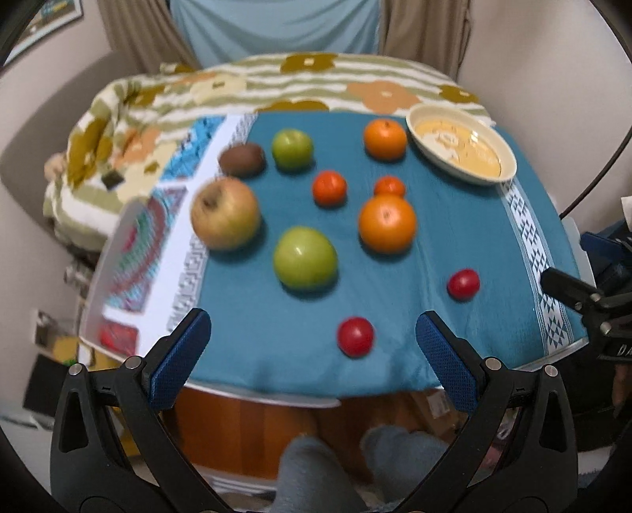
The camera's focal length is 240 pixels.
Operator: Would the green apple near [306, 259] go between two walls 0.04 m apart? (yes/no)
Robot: no
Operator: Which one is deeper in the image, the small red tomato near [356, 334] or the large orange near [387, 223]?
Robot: the large orange
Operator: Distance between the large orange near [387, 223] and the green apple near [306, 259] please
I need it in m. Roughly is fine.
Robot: 0.08 m
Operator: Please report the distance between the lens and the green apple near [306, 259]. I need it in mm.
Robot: 191 mm
